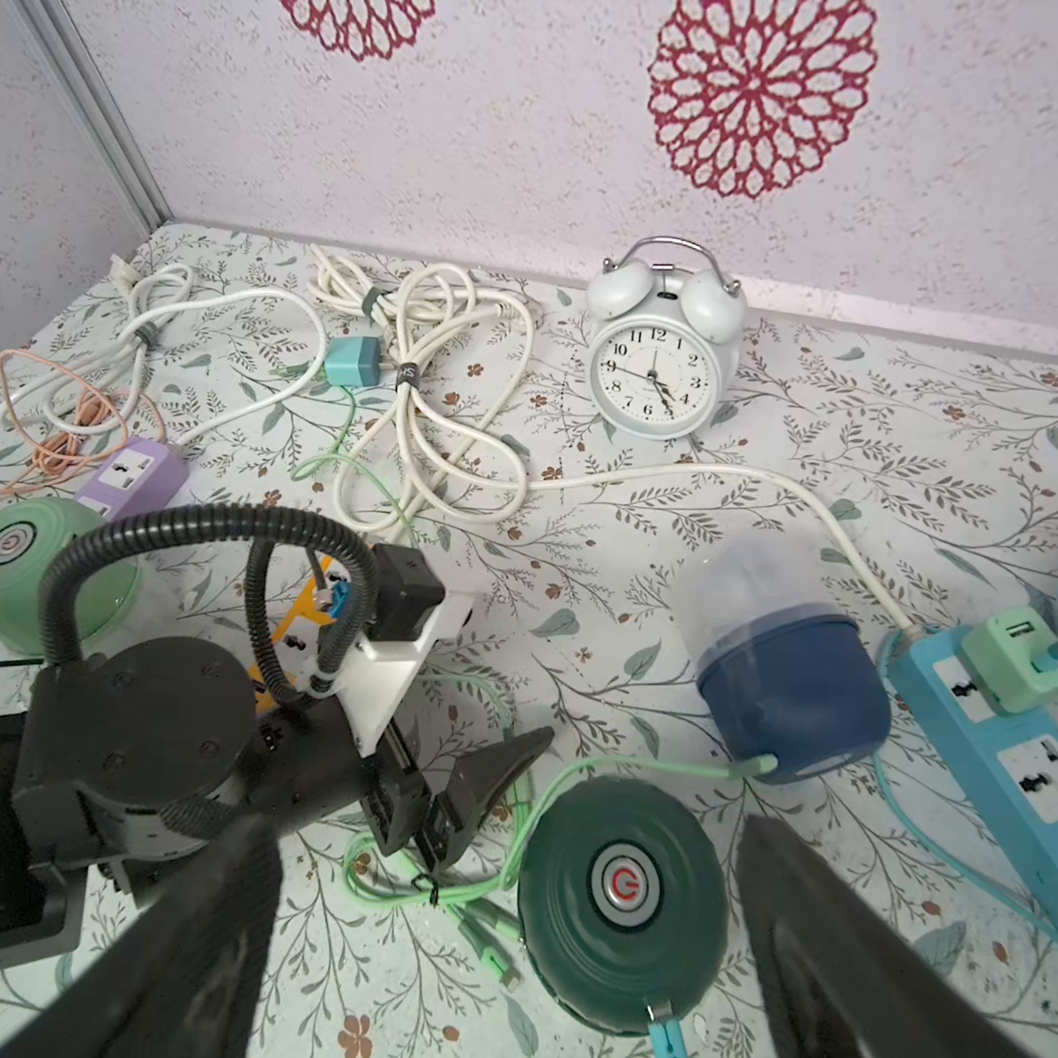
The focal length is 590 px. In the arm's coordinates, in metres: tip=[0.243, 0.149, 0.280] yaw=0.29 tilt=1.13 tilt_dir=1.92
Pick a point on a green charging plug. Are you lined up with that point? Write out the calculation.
Green charging plug: pixel (1002, 648)
Going straight down, the gripper lands at: (567, 947)
Gap right in the picture ≈ 0.229 m
Gap up in the picture ≈ 0.121 m
Picture right, in the arm's axes = (cos(yaw), sin(yaw)) = (cos(0.29), sin(0.29)) = (0.958, 0.286)
Picture up, in the arm's axes = (-sin(yaw), cos(yaw)) = (-0.286, 0.958)
Move = gap right × picture right + gap up × picture up = 0.229 × (0.958, 0.286) + 0.121 × (-0.286, 0.958) = (0.185, 0.181) m
New position = tip + move = (0.243, 0.149) + (0.185, 0.181) = (0.428, 0.330) m
Length of the move = √(0.185² + 0.181²) = 0.259 m
Lined up (within 0.02 m)? 0.259 ≥ 0.02, so no
